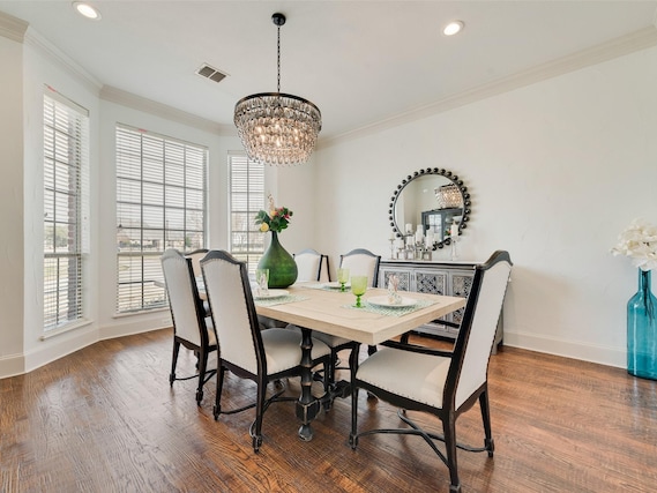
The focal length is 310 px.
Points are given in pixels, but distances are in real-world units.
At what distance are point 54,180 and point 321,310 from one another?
3106 mm

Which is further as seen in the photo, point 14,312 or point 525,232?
point 525,232

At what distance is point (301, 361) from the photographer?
67.8 inches

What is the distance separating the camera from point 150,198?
3913 mm

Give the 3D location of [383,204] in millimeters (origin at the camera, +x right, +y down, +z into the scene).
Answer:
(759, -573, 4288)

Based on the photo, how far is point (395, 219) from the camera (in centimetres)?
416

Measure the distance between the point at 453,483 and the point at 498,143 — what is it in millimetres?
3160

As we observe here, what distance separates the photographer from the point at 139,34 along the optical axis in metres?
2.54

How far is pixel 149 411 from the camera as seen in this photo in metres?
1.97

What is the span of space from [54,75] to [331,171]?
3369 mm

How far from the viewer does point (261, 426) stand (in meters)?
1.67

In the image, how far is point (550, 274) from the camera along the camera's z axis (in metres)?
3.00

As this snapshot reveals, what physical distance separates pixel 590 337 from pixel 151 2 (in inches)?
175

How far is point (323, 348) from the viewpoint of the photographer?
1.88 m

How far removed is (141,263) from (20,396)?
1.90 m

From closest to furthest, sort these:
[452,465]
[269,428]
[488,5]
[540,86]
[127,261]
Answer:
[452,465]
[269,428]
[488,5]
[540,86]
[127,261]

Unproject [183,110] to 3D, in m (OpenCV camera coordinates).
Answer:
(-1.90, -1.78, 4.02)

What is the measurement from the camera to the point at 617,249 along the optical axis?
2490 mm

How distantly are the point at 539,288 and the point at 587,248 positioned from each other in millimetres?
521

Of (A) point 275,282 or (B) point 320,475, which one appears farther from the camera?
(A) point 275,282

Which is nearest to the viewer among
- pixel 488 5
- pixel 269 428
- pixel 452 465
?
pixel 452 465

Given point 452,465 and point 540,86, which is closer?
point 452,465

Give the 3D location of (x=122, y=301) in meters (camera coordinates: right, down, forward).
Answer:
(-2.47, 0.66, 3.67)
